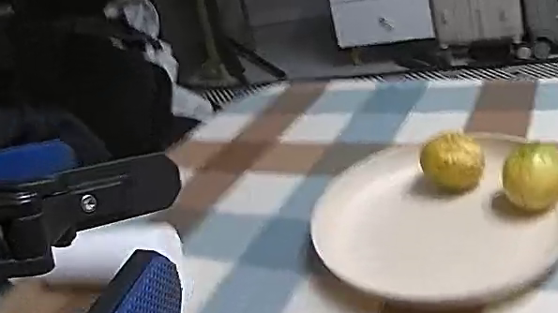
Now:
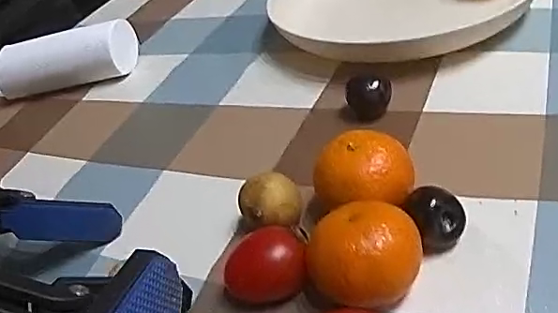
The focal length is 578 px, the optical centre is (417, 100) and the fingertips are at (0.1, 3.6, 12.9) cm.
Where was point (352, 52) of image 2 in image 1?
[399, 299]
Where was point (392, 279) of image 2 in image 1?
out of view
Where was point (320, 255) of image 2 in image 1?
out of view
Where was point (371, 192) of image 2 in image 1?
out of view
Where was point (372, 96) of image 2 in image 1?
out of view
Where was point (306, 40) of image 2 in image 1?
[353, 281]
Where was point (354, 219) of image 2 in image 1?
out of view
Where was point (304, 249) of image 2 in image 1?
out of view
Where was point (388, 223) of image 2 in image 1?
out of view
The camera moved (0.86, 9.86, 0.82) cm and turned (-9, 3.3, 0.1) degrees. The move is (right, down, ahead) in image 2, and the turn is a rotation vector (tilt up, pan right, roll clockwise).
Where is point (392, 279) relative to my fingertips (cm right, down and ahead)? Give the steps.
Same point in image 1: out of view, so can't triangulate
Estimated depth ≈ 20.0 cm
Right of the camera ≈ -0.9 cm
Down from the camera ≈ 6.4 cm
Offset = (right, down, depth) - fingertips = (-0.9, 6.4, 20.0) - (0.1, 3.6, 12.9) = (-1.0, 2.8, 7.1) cm
Would closing now pinch that exact spot? no
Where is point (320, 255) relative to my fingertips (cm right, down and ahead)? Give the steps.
Same point in image 1: out of view, so can't triangulate
Estimated depth ≈ 20.4 cm
Right of the camera ≈ -3.5 cm
Down from the camera ≈ 5.7 cm
Offset = (right, down, depth) - fingertips = (-3.5, 5.7, 20.4) - (0.1, 3.6, 12.9) = (-3.6, 2.1, 7.5) cm
Would closing now pinch that exact spot? no
